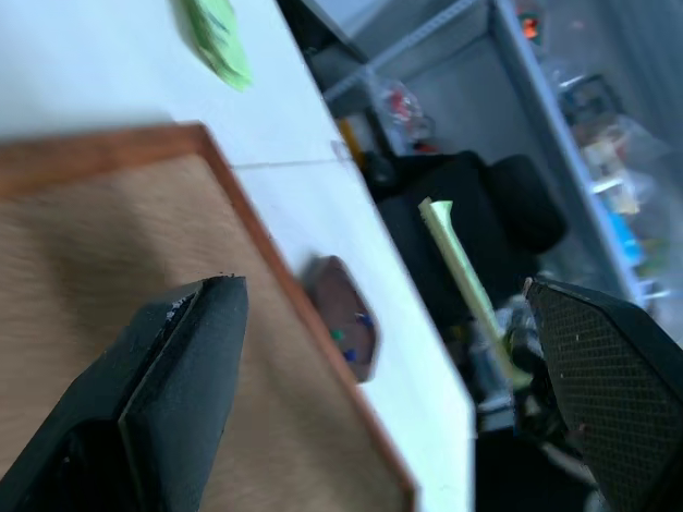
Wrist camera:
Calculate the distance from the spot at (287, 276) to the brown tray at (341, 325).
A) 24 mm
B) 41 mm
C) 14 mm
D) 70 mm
D)
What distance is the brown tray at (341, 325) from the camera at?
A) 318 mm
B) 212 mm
A)
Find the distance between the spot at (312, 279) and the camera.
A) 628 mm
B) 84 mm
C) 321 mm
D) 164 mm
C)
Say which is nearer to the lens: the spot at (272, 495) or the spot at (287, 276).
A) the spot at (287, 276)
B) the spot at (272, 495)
B)
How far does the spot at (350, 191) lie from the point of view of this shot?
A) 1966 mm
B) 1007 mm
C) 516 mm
C)
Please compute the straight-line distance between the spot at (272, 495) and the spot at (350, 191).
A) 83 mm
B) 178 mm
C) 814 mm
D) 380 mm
D)
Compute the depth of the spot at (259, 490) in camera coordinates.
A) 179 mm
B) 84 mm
A)
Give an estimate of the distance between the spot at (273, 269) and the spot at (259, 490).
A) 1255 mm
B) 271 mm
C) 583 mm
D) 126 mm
D)
